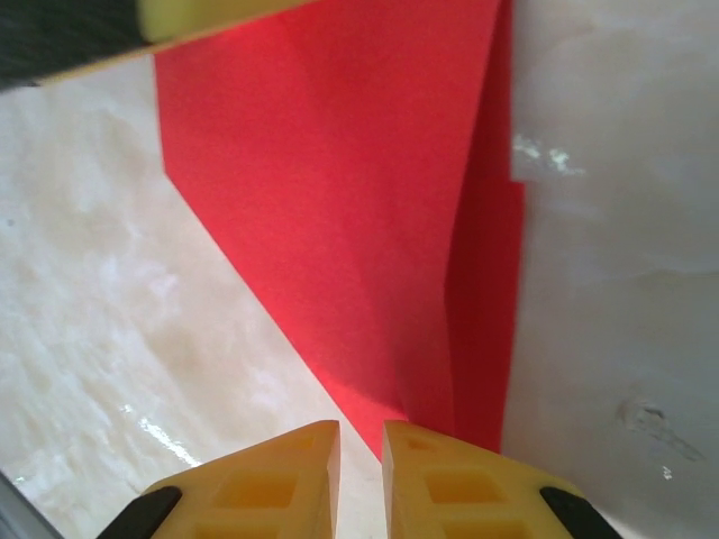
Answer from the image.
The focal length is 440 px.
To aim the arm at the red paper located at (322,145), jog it 9 millimetres left and 56 millimetres up.
